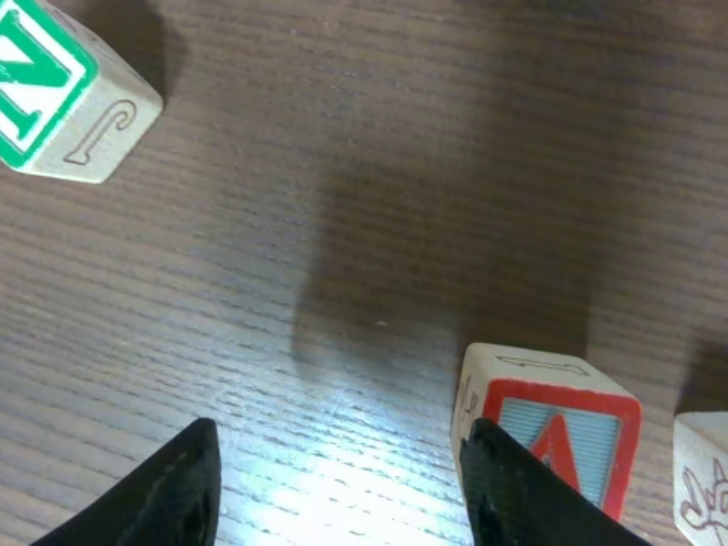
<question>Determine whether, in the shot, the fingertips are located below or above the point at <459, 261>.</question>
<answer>below</answer>
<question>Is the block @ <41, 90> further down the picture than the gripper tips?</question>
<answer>no</answer>
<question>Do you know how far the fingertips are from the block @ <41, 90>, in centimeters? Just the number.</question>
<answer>9.3</answer>
